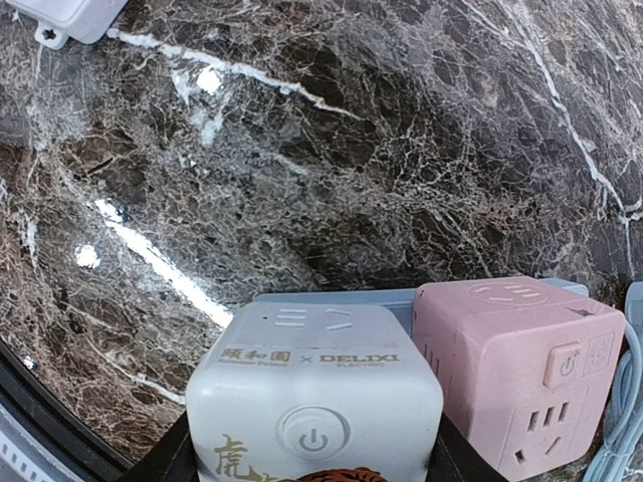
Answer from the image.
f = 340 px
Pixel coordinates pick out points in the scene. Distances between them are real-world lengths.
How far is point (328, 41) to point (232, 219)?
Approximately 9.7 centimetres
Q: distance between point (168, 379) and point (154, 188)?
Approximately 10.0 centimetres
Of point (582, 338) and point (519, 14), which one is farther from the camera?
Point (519, 14)
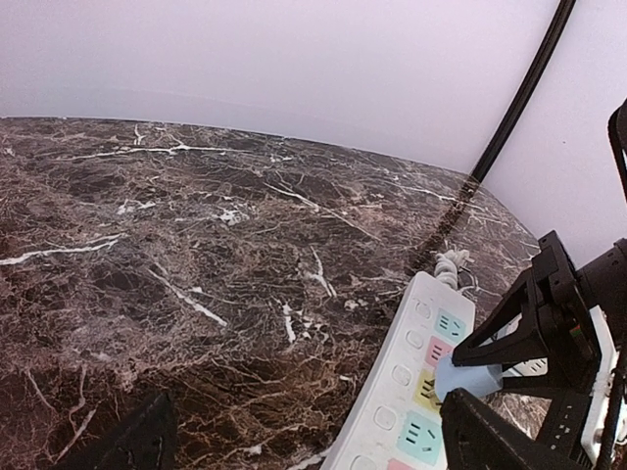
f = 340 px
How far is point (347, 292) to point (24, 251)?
Approximately 31.3 centimetres
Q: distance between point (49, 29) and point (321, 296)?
Approximately 54.7 centimetres
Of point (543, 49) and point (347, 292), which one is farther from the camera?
Point (543, 49)
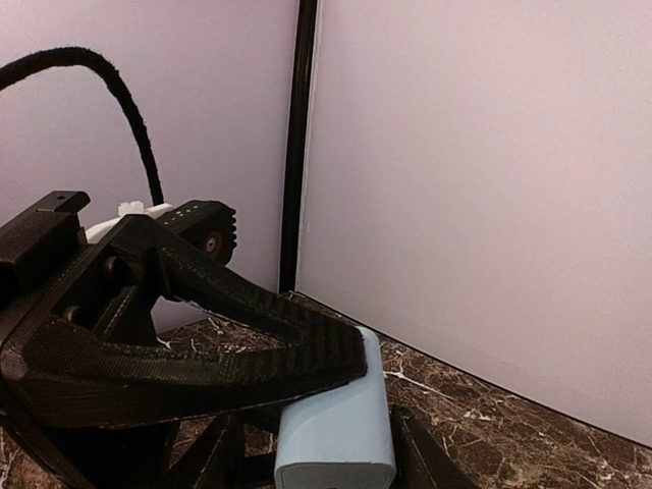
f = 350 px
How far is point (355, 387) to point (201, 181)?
Approximately 62.6 centimetres
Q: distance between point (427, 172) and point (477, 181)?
Approximately 9.4 centimetres
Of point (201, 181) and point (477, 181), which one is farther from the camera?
Point (201, 181)
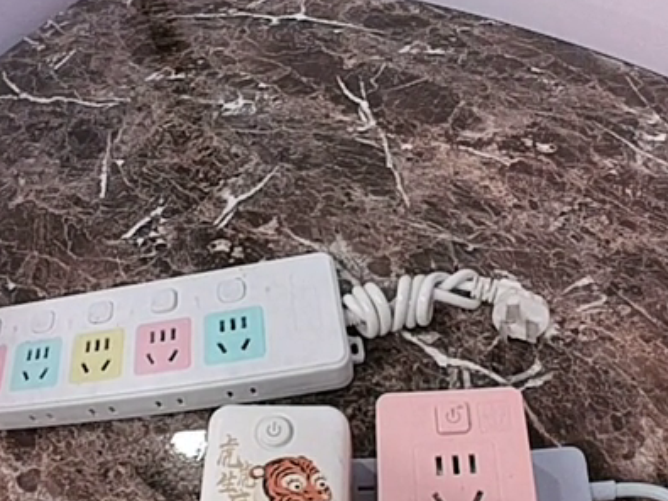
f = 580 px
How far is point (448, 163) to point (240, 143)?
Approximately 16.7 centimetres
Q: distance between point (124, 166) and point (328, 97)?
Approximately 18.4 centimetres
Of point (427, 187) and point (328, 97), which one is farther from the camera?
Point (328, 97)
